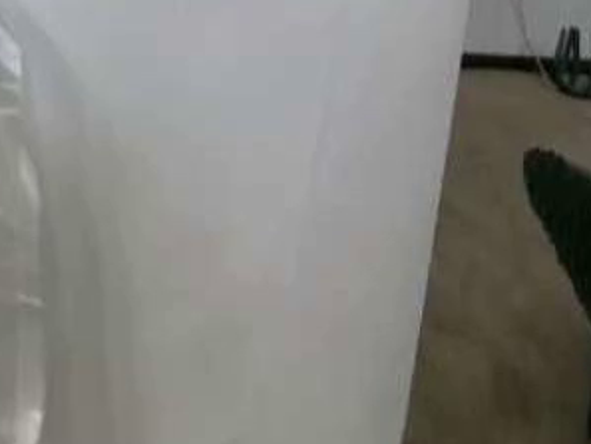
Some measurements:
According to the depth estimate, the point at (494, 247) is 1505mm from the camera.
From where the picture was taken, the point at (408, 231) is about 610mm away.
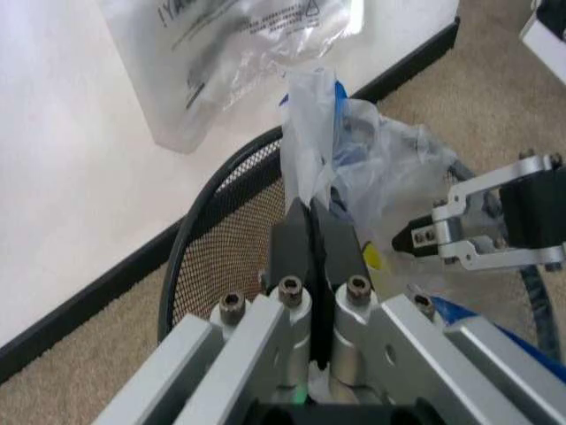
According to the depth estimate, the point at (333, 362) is 95mm from the camera.
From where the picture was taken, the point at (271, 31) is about 378mm away.
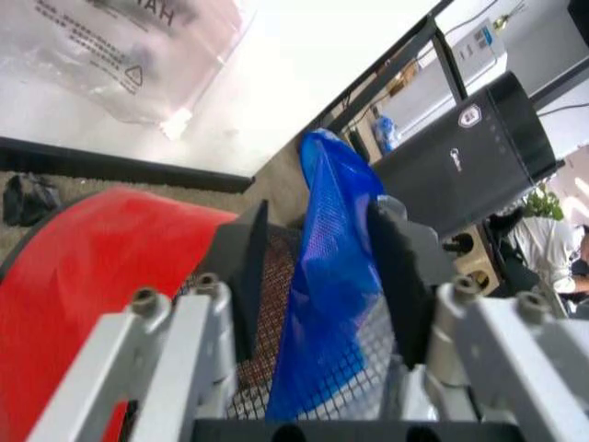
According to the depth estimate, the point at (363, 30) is 508mm from the camera.
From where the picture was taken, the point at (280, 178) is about 1008mm away.
